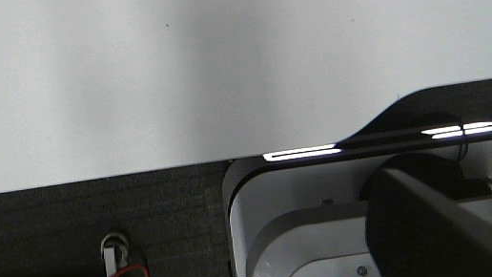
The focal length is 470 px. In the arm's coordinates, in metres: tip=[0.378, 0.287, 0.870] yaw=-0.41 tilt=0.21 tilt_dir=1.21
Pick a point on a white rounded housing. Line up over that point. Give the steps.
White rounded housing: pixel (302, 211)
Where the gripper would land: (182, 105)
Error right in the picture ≈ 0.116 m
Error up in the picture ≈ -0.131 m
Picture right, in the arm's axes = (cos(yaw), sin(yaw)) = (cos(-0.41), sin(-0.41)) = (0.917, -0.399)
Picture up, in the arm's axes = (-sin(yaw), cos(yaw)) = (0.399, 0.917)
Move = error right · picture right + error up · picture up = 0.116 · (0.917, -0.399) + (-0.131) · (0.399, 0.917) = (0.054, -0.166) m
Target = tip + move = (0.378, 0.287) + (0.054, -0.166) = (0.432, 0.121) m
Distance to move = √(0.054² + (-0.166)²) = 0.175 m
Lined up to begin with (within 0.02 m)? 0.175 ≥ 0.02, so no
